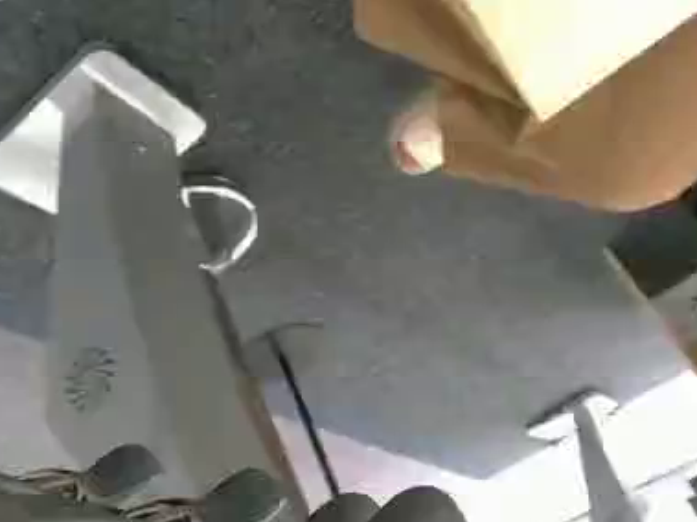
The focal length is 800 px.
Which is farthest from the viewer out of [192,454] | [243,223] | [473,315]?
[473,315]

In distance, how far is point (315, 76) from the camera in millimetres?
1456

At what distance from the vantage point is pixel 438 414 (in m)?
2.995

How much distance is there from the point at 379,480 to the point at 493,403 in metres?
0.618

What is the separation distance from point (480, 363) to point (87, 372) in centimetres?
193.9

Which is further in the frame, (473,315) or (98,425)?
(473,315)

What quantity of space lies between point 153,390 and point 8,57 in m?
0.577

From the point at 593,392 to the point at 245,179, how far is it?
232.9 centimetres

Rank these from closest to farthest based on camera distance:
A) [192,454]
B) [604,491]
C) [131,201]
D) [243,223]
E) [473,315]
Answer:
1. [192,454]
2. [131,201]
3. [243,223]
4. [473,315]
5. [604,491]

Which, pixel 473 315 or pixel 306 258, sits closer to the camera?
pixel 306 258

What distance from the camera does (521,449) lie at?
12.199 ft

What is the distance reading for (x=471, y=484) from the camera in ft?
12.800

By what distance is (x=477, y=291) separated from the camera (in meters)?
2.350

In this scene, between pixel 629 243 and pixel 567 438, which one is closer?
pixel 629 243

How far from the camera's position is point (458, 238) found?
6.843 ft

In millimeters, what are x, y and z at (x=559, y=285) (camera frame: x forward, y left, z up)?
(2530, -622, -81)

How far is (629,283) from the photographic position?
255.6 cm

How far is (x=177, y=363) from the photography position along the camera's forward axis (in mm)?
1035

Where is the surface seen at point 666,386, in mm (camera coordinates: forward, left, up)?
(3770, -1395, -573)

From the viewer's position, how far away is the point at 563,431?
3.701 metres

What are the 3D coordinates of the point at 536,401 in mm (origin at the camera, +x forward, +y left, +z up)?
(3266, -725, -563)

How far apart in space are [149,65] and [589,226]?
143.1cm

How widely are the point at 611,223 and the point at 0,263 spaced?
1.643 m
